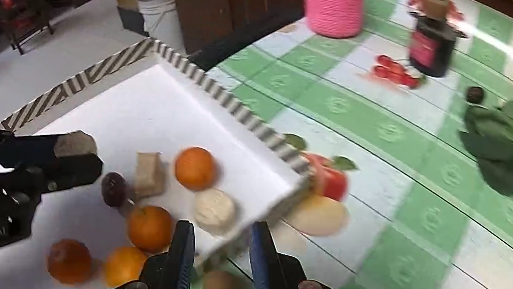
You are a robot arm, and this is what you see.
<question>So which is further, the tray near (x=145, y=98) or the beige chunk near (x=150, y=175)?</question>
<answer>The tray</answer>
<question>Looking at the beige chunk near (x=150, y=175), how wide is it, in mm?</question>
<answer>About 23 millimetres</answer>
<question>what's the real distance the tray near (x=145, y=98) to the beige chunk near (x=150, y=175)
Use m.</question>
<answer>About 0.113 metres</answer>
